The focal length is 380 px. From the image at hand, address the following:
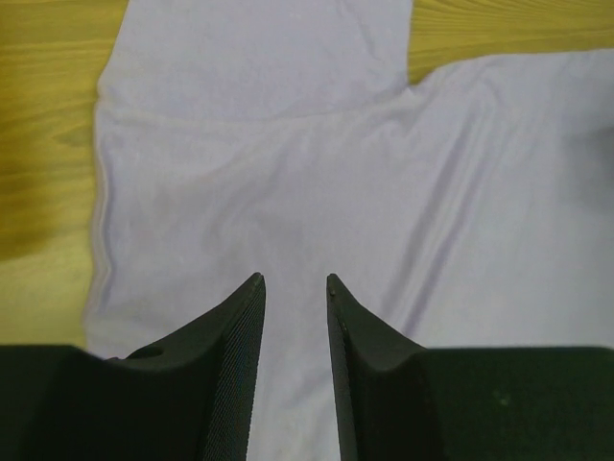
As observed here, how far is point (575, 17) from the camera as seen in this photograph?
1.159 ft

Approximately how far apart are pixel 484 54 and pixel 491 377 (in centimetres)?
36.1

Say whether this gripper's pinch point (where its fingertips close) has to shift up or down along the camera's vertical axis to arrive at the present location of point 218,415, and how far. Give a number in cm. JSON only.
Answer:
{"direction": "down", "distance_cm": 1.7}

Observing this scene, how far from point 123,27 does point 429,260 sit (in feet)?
0.885

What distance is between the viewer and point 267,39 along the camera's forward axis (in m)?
0.260

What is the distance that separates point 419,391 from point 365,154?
0.260 metres

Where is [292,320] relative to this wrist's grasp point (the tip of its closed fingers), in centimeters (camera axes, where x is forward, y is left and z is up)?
(11.9, 0.6, -4.2)

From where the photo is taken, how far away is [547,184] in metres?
0.343

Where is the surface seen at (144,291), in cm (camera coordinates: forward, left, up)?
(23.9, 10.5, -3.6)

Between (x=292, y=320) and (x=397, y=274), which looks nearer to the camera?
(x=292, y=320)

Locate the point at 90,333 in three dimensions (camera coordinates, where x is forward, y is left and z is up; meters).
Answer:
(0.230, 0.135, -0.061)

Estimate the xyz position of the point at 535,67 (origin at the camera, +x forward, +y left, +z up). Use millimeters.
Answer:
(338, -206, 152)

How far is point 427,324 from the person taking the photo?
0.301m

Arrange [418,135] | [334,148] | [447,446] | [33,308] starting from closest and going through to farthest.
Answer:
1. [447,446]
2. [33,308]
3. [334,148]
4. [418,135]

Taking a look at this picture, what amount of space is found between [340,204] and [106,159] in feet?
0.514

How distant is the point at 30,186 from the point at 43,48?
0.083 meters

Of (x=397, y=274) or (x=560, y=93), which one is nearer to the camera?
(x=397, y=274)

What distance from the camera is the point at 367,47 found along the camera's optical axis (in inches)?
11.13

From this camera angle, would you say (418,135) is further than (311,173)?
Yes

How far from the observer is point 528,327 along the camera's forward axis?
33.6 cm

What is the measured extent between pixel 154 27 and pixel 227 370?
0.784ft

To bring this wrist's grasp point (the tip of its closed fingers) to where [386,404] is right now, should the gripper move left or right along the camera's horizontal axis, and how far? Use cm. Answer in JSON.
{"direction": "right", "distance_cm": 1.6}

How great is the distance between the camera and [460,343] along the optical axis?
0.313 m

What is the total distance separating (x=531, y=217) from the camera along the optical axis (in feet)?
1.105

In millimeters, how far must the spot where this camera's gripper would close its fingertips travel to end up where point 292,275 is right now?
119

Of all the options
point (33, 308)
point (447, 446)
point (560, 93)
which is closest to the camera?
point (447, 446)

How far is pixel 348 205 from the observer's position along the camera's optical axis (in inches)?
11.02
